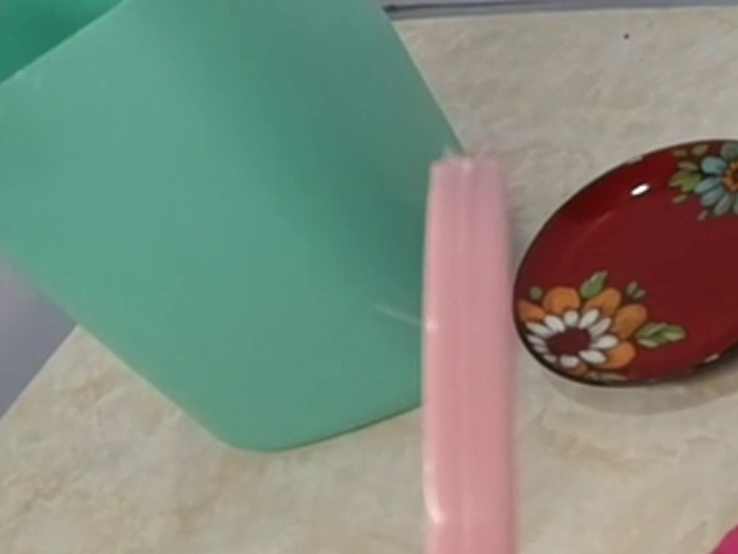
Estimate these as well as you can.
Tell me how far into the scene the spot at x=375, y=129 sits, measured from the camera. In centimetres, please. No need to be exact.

48cm

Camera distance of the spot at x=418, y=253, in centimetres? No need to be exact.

49cm

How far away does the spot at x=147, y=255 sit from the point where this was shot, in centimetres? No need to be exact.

47cm

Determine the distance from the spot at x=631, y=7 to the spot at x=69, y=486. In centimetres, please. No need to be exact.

51cm

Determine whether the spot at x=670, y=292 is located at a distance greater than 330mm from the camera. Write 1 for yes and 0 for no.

1

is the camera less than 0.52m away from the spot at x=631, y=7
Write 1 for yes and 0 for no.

0

